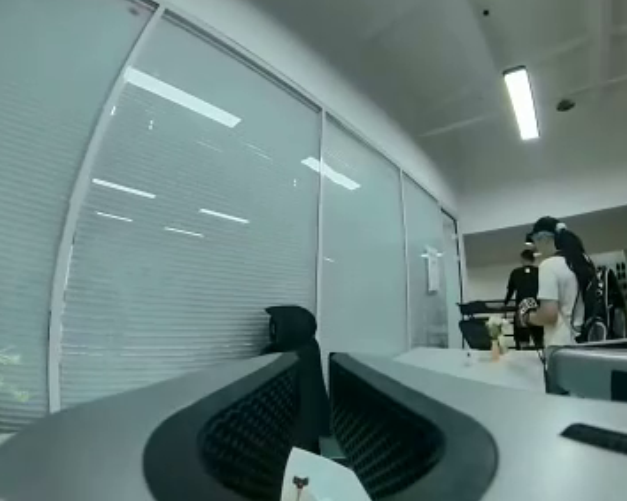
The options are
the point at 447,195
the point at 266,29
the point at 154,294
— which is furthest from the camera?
the point at 447,195

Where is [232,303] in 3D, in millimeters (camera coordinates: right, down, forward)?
(-328, 220, 1075)

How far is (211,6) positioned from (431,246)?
288.4cm

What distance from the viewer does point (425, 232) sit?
276.7 cm

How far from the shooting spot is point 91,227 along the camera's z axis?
721 millimetres

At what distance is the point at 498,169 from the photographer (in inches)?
143.72

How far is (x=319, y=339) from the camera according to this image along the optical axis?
55.35 inches

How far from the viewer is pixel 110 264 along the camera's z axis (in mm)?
763

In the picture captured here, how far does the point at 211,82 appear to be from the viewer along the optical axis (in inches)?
41.64

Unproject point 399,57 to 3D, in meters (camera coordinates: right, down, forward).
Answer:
(0.921, -2.071, 2.362)

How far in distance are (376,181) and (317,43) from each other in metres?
1.20

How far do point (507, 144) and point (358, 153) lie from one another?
133.11 inches

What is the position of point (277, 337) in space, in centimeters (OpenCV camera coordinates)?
(-13.5, 32.5, 98.3)

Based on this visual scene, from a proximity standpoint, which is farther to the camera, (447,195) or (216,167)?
(447,195)

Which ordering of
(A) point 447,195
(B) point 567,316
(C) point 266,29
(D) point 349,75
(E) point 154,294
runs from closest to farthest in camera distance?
(E) point 154,294 → (B) point 567,316 → (C) point 266,29 → (D) point 349,75 → (A) point 447,195

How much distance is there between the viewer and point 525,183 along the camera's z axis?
3387 mm

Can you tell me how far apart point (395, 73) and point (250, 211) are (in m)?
2.65

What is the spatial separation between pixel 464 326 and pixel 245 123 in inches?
98.81

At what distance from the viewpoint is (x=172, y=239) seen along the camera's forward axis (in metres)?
0.92

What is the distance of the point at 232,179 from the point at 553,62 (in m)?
3.90

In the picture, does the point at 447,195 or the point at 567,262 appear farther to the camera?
the point at 447,195

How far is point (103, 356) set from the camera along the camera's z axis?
2.345 feet

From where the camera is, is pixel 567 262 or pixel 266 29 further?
pixel 266 29
